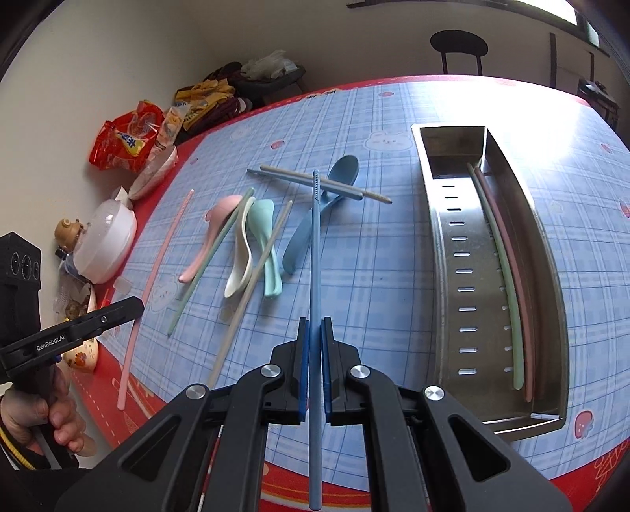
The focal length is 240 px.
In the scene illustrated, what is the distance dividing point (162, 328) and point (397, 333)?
0.922 feet

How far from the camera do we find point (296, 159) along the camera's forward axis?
33.2 cm

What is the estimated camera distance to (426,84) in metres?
0.34

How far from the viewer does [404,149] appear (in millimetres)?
264

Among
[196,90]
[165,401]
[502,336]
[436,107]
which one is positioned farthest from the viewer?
[196,90]

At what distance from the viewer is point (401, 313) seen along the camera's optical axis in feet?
0.58

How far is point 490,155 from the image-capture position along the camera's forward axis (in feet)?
0.65

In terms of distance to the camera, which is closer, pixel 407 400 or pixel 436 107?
pixel 407 400

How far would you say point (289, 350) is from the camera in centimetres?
9.5

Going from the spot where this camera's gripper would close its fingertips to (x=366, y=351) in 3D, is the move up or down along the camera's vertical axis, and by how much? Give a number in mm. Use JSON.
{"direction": "down", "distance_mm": 32}

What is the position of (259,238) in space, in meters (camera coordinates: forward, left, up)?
(0.258, 0.058, 0.025)

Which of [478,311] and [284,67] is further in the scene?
[284,67]

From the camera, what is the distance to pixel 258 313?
0.736 ft

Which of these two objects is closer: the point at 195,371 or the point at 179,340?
the point at 195,371

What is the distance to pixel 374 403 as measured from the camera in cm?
6.3

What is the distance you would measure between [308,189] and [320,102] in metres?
0.27

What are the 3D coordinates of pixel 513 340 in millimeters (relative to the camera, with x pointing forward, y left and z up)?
(126, -148, -58)

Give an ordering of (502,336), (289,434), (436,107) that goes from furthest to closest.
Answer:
1. (436,107)
2. (289,434)
3. (502,336)

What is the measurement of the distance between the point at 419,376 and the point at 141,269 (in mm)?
452

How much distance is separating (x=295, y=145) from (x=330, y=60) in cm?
95.8

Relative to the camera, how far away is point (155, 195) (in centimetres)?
51.8

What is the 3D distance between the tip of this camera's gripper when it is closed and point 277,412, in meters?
0.07

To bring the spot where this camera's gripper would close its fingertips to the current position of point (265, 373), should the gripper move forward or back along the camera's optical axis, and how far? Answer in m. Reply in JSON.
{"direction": "back", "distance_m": 0.051}

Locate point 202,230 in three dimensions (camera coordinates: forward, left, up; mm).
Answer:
(333, 165, 46)

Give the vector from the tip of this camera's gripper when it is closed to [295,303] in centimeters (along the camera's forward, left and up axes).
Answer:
(8.6, 1.7, -0.1)

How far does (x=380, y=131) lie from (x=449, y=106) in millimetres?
139
